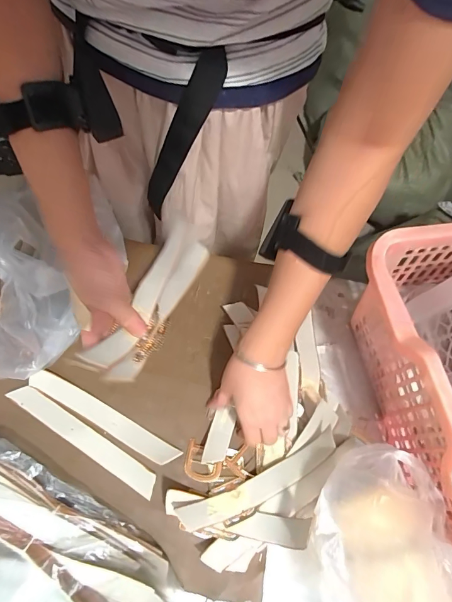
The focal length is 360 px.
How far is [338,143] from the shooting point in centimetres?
34.1

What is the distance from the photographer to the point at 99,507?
0.417m

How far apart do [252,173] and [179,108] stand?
0.441ft

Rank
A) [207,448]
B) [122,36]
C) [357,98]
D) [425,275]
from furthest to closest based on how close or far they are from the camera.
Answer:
1. [425,275]
2. [207,448]
3. [122,36]
4. [357,98]

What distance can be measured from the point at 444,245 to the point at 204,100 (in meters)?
0.319

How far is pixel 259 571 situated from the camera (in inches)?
16.62

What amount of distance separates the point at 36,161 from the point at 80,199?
0.048 m

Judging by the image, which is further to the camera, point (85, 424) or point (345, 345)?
point (345, 345)

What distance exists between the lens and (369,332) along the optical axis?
50.7cm

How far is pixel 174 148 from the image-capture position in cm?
43.4

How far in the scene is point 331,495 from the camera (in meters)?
0.372

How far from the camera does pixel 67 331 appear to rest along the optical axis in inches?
18.41

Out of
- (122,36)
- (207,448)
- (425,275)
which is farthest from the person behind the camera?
(425,275)

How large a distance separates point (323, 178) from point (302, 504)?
0.352 m

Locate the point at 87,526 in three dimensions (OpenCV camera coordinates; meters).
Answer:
(-0.161, 0.261, 0.385)

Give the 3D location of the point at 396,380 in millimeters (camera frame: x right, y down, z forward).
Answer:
(199, 98, 450)

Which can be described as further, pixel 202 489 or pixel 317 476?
pixel 202 489

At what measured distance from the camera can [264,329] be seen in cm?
38.9

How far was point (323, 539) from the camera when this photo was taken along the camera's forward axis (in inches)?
14.25

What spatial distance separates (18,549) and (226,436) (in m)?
0.272

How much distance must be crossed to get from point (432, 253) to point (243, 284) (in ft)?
0.813

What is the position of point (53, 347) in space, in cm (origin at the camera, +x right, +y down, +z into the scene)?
(-23.2, 6.4, 46.2)

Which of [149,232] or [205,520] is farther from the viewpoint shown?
[149,232]
